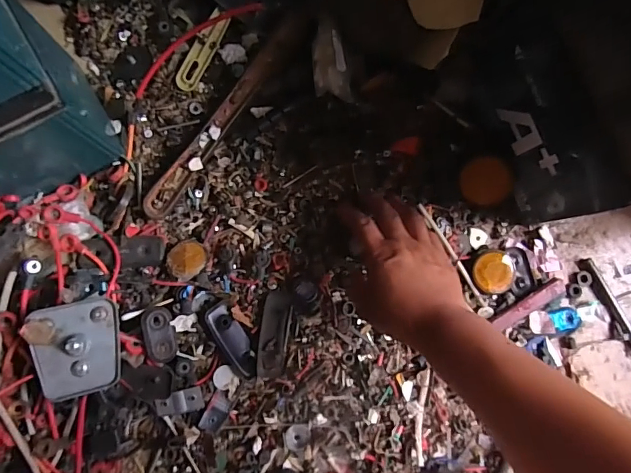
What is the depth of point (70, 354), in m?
0.380
